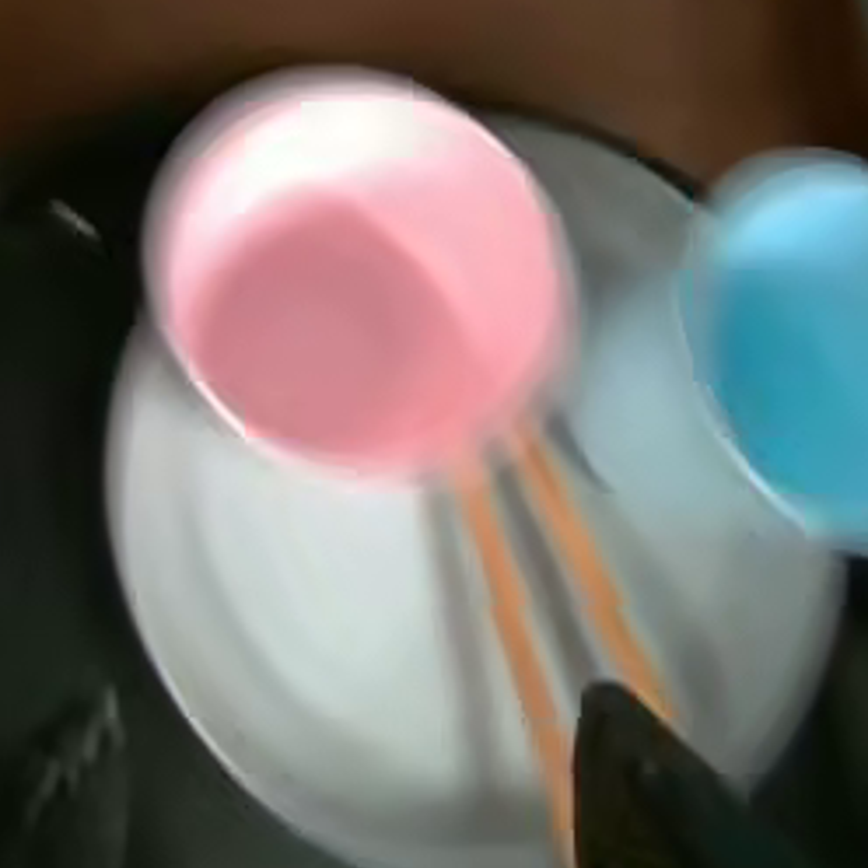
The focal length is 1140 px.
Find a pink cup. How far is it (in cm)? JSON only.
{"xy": [358, 274], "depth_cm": 22.7}
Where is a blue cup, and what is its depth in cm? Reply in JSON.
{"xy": [848, 348], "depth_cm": 24.8}
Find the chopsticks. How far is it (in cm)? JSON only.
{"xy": [516, 628], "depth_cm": 29.5}
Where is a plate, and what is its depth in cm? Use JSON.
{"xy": [358, 673], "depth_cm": 28.5}
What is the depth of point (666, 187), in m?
0.306
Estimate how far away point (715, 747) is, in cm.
29.7
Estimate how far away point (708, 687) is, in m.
0.302
